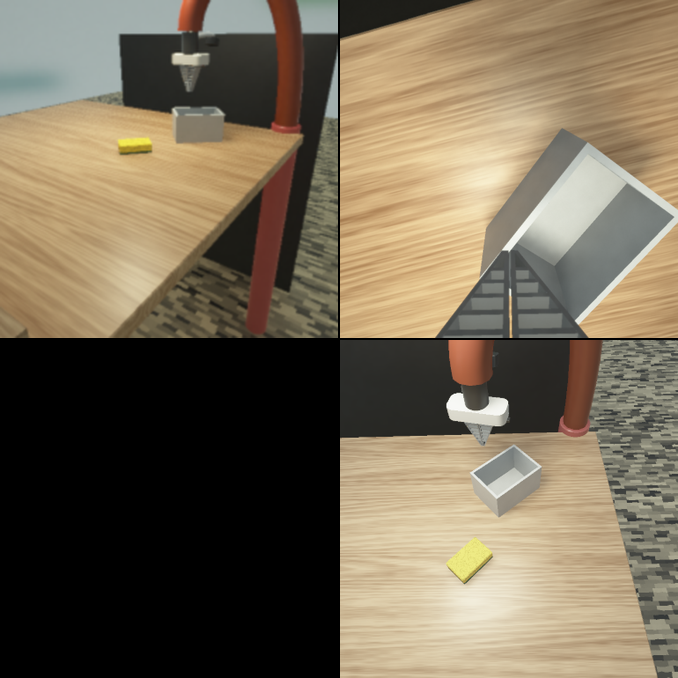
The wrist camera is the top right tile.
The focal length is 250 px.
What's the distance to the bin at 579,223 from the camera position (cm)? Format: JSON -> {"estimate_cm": 28.4}
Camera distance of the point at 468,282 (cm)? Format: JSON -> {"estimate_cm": 30.7}
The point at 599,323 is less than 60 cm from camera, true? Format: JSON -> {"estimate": true}
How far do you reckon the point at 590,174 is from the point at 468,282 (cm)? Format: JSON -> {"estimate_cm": 19.2}
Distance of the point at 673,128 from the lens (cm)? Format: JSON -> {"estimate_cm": 25.9}
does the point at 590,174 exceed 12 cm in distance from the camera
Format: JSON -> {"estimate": true}
